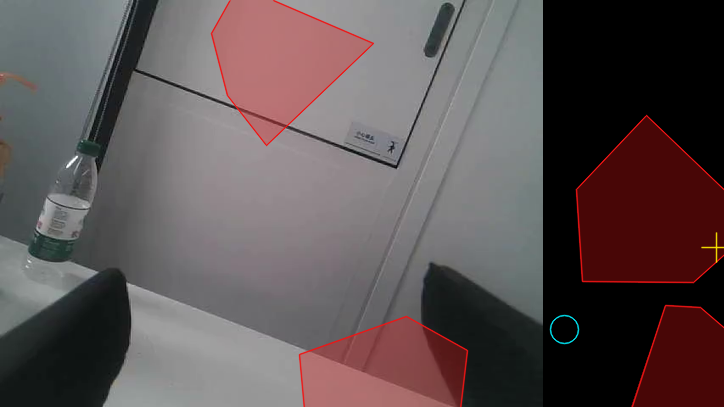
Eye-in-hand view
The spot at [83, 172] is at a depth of 60.4 cm.
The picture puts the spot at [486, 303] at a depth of 9.3 cm.
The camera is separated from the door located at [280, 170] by 101.6 cm.
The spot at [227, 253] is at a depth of 103.5 cm.
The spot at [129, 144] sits 103.7 cm from the camera.
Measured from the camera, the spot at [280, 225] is 102.3 cm away.
